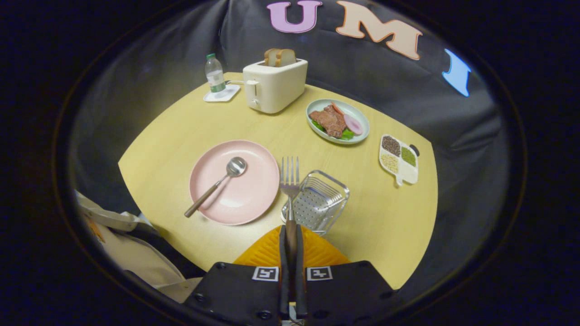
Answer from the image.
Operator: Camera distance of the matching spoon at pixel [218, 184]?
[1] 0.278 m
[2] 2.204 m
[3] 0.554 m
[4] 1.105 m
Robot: 1
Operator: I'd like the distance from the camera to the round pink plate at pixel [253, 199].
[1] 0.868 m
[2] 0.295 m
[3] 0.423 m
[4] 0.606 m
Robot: 2
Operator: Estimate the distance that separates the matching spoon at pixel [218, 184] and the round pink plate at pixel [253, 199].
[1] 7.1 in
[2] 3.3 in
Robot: 2
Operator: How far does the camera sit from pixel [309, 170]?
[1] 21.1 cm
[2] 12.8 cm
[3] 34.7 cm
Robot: 3
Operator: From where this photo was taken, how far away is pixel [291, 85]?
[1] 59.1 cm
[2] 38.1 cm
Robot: 2
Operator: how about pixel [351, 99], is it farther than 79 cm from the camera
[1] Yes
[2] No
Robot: 2
